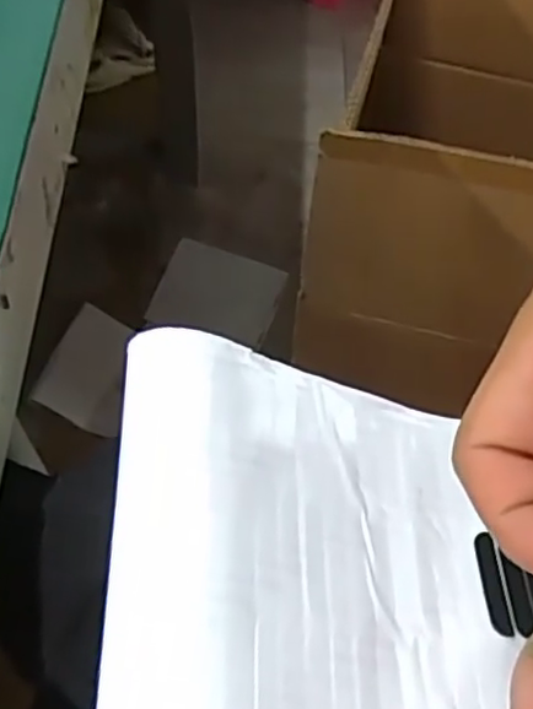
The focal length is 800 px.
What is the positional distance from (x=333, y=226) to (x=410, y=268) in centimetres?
7.0

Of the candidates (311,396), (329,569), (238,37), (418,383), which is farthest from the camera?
(238,37)

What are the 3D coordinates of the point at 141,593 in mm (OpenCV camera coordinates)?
(-34, 65, 213)

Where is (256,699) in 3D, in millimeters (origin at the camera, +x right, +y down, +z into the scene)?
(-3, 93, 207)

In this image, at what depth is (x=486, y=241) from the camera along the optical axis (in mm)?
592

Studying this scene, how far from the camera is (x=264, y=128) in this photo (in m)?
1.338

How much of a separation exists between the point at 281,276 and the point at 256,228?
0.433 ft

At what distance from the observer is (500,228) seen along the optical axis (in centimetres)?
58.0

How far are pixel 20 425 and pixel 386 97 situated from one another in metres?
0.586

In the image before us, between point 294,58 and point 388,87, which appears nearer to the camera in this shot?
point 388,87

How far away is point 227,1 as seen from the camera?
1.403m

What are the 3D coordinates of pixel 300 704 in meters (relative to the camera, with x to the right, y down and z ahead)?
(0.009, 0.097, 0.214)

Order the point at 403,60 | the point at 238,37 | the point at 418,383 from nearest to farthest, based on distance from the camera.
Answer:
the point at 418,383, the point at 403,60, the point at 238,37

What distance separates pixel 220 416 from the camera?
24.6cm

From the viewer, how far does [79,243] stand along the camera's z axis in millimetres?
1149

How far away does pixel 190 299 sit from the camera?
115.0 centimetres

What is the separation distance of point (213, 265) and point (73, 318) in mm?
212

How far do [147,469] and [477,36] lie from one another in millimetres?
737

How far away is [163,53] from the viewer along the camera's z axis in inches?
43.16

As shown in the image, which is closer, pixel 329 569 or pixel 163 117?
pixel 329 569

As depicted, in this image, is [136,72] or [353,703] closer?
[353,703]

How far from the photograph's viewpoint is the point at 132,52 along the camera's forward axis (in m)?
1.414

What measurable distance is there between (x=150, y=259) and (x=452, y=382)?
0.631 m
